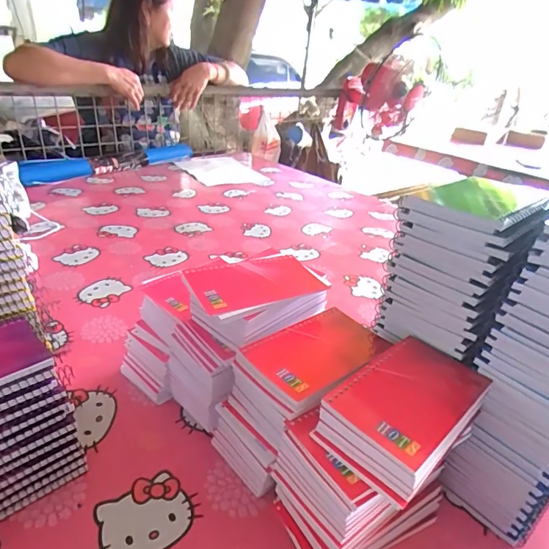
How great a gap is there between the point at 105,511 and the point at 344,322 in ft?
0.93

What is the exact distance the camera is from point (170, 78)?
1476 mm

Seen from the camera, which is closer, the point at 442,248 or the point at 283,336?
the point at 442,248

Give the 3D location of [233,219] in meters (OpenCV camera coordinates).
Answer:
(-0.099, -0.133, 1.028)

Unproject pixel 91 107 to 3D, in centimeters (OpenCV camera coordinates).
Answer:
(-56.0, -51.1, 129.5)

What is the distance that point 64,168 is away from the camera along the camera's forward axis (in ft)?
3.88

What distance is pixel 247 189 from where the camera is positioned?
49.07 inches

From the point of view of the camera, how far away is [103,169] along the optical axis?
1.26 metres

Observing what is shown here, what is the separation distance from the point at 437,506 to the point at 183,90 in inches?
54.02

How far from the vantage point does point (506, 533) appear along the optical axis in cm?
38.3

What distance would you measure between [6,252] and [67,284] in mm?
333

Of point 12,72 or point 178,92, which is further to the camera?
point 178,92

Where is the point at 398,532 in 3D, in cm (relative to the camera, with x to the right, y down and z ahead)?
(11.0, 22.7, 37.3)

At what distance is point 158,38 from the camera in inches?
56.10

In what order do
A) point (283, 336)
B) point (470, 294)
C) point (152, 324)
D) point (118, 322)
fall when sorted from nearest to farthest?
point (470, 294) < point (283, 336) < point (152, 324) < point (118, 322)

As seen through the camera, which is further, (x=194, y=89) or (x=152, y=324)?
(x=194, y=89)

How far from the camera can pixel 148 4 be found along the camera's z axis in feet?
4.13

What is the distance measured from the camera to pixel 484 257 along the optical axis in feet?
1.10

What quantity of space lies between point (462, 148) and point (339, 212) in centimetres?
160.4

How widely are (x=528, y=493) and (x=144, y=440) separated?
1.205ft

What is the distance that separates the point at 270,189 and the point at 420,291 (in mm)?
937

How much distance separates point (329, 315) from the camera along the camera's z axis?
0.44 metres

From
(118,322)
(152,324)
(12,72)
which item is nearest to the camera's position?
(152,324)
